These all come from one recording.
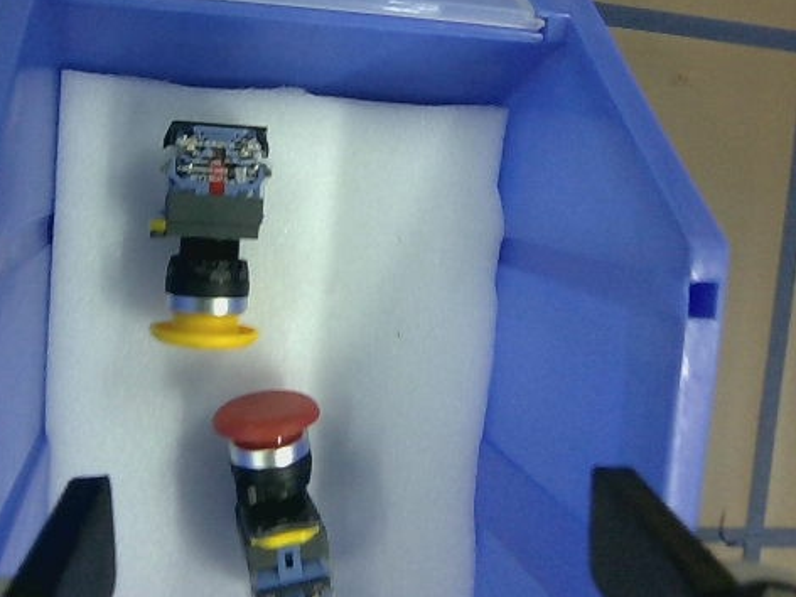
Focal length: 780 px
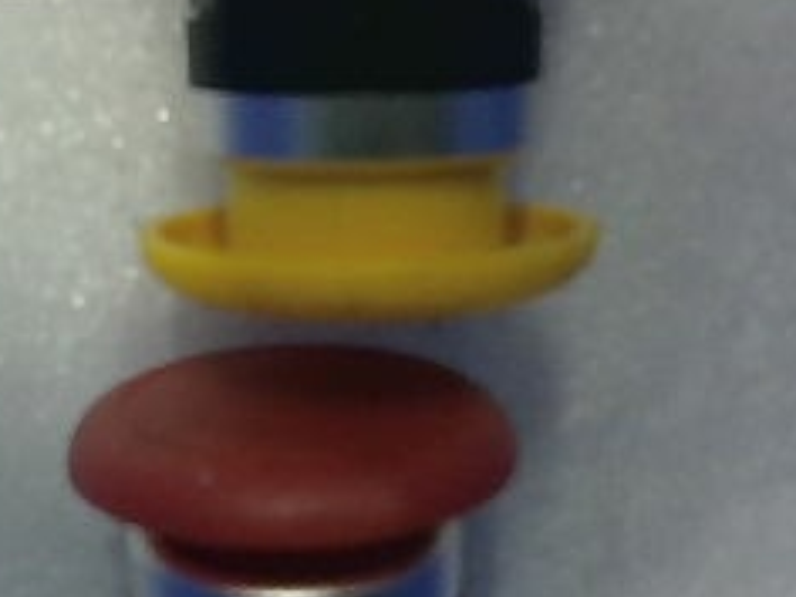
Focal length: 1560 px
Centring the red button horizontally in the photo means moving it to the right.
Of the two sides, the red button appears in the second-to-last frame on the left.
